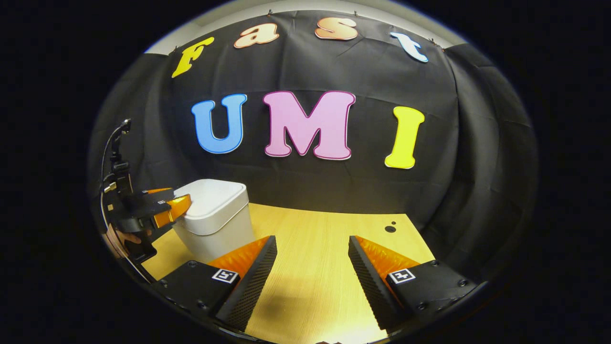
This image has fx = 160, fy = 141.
How far does the camera sit from the bin near <217, 217>? Roughly is fine.
=> Approx. 26 cm.
How far does the camera sit from the bench near <325, 248>? Roughly is fine.
=> Approx. 50 cm.
How far does the camera sit from the spot at <201, 252>? Roughly is fine.
=> Approx. 26 cm.
How far does the camera sit from the spot at <396, 99>? Roughly is fine.
=> Approx. 47 cm.
How far does the camera sit from the spot at <297, 276>? Roughly is fine.
=> Approx. 37 cm.
How far does the camera sit from the spot at <374, 90>? Roughly is fine.
=> Approx. 47 cm.
